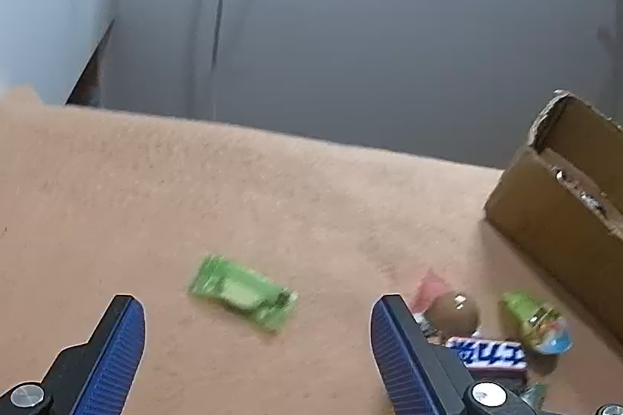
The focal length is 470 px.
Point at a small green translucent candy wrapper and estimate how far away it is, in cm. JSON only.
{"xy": [222, 280], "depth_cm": 21.1}
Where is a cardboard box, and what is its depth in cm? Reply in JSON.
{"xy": [533, 208], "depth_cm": 25.5}
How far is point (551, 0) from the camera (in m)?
0.605
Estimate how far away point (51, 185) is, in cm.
23.2
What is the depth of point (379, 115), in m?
0.767
